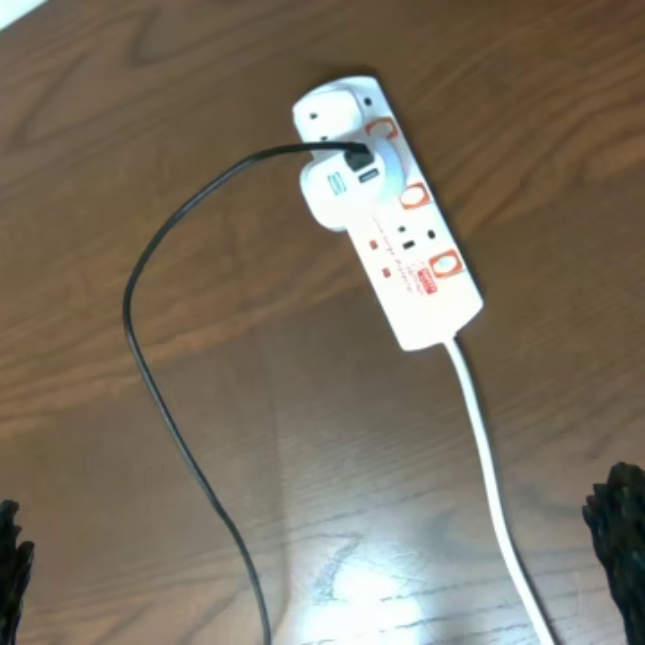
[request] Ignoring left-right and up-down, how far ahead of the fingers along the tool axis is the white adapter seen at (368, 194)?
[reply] 0.316 meters
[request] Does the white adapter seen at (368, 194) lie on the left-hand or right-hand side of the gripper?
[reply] right
